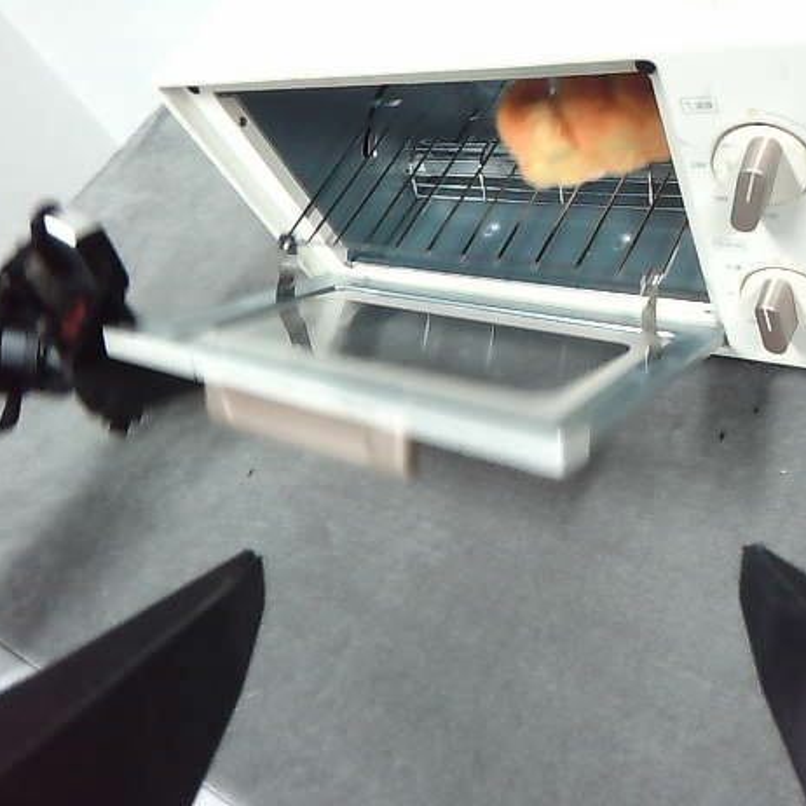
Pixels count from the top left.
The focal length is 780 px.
Query: In the frame, is the bread at (583, 124) right or left of the jaws?
Result: Right
Query: So if the arm pushes the gripper 60 centimeters forward, do the fingertips end up past the bread at (583, 124) or not? Answer yes or no.
Result: Yes
